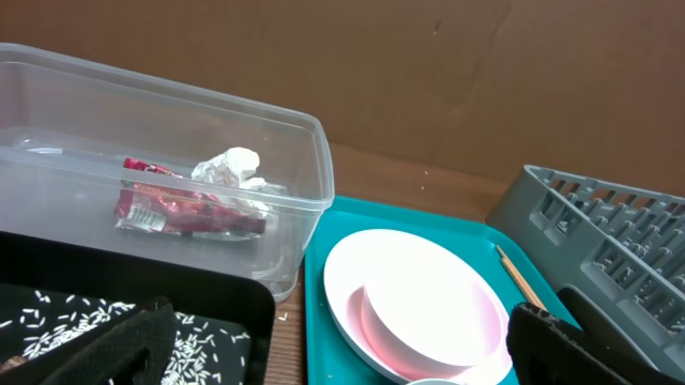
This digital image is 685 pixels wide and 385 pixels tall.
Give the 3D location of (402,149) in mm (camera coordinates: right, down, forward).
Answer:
(110, -84, 654)

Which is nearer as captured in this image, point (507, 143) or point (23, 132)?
point (23, 132)

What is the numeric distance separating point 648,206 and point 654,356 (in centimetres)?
41.8

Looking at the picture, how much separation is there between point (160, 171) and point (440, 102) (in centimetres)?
46.7

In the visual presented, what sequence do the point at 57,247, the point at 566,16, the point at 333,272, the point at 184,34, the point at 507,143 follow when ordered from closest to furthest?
the point at 57,247 → the point at 333,272 → the point at 184,34 → the point at 566,16 → the point at 507,143

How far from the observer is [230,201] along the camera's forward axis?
0.780ft

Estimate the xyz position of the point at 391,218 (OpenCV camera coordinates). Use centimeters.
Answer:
(6.2, 3.3, 46.0)

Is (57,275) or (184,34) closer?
(57,275)

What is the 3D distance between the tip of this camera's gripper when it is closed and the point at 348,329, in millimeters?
193

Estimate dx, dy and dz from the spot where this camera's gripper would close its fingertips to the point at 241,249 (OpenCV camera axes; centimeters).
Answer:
(-7.7, 0.9, 17.0)

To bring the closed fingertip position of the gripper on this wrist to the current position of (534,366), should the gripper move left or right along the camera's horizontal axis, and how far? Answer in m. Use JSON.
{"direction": "right", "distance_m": 0.047}

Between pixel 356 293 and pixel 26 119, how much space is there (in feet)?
1.252

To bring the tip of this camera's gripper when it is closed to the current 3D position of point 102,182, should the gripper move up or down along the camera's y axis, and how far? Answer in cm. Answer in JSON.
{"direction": "up", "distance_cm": 4.1}

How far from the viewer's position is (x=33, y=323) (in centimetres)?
22.4

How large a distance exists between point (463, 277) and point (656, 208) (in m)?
0.552

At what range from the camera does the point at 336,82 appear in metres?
0.573

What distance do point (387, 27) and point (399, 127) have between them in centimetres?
17.0

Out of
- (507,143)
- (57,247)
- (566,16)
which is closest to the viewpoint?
(57,247)

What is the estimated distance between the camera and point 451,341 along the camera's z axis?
0.909ft

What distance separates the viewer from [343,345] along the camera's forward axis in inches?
11.13

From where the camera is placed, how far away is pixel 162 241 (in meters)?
0.249

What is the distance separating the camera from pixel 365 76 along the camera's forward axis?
1.879 feet

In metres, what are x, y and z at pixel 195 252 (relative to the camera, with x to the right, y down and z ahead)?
(-0.111, 0.044, 0.259)

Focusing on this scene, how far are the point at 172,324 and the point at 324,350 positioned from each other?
0.203 m

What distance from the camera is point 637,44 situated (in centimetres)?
59.2

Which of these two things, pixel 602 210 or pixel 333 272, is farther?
pixel 602 210

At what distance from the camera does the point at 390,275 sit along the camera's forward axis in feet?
1.054
